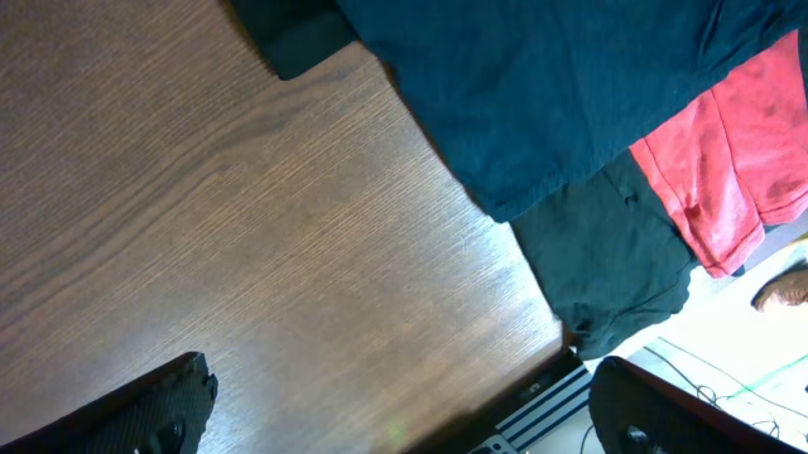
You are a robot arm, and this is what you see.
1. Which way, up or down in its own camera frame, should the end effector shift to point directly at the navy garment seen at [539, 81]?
up
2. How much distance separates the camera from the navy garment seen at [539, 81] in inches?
10.2
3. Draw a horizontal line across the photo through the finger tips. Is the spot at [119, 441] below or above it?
Below
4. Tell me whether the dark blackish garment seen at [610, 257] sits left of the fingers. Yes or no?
No
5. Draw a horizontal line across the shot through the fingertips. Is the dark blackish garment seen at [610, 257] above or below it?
Above
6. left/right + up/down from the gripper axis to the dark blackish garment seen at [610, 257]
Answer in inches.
right 6.8 and down 3.7
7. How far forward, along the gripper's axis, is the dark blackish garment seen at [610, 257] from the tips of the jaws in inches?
9.0
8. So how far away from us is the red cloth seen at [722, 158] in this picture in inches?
12.4
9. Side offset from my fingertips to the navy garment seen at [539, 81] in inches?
right 3.4
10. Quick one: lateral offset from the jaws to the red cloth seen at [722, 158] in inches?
right 9.8
